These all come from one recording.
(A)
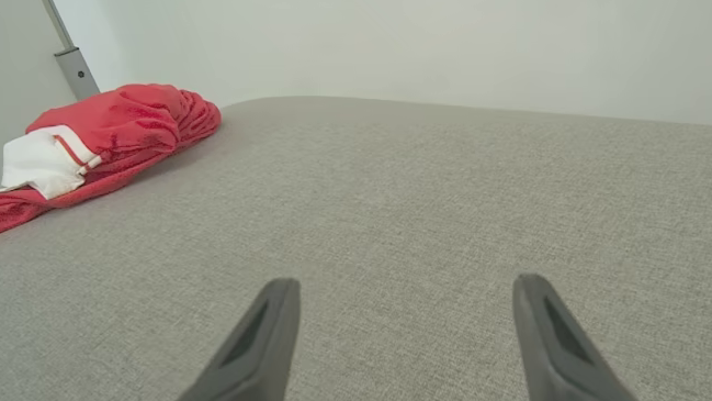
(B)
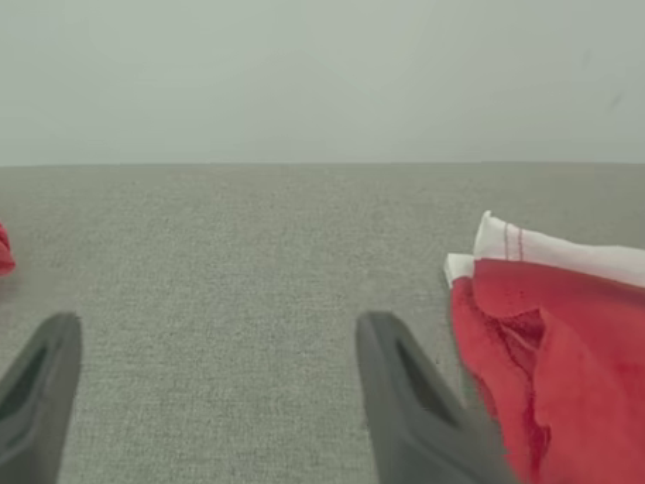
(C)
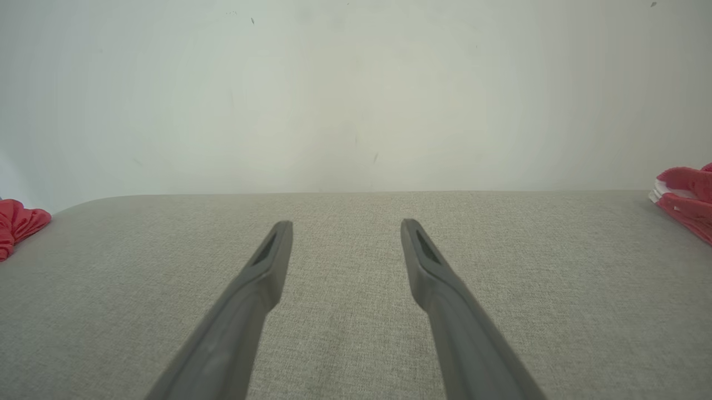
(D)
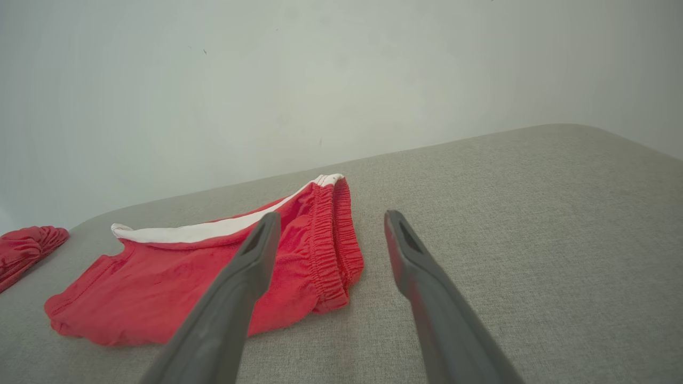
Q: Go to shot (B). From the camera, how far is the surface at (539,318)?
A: 26.8cm
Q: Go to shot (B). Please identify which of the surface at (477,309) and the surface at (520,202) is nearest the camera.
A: the surface at (477,309)
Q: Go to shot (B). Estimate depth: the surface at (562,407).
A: 23.1cm
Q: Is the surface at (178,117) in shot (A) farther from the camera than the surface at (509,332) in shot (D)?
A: yes
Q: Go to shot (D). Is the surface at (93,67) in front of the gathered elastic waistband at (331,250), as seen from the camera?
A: no
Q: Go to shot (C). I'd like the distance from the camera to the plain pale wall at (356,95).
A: 46.7cm
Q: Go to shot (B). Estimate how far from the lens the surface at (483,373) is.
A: 26.4cm
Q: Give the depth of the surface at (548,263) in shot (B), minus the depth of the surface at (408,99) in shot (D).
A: -28.6cm
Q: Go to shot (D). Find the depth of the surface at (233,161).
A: 67.0cm
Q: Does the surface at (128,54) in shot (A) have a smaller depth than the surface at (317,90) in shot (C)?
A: no
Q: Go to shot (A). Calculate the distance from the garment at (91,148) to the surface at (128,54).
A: 76.1cm
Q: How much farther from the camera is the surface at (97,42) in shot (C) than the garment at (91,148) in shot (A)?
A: 8.0cm
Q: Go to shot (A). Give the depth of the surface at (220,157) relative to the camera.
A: 46.3cm
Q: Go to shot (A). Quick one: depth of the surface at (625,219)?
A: 24.9cm
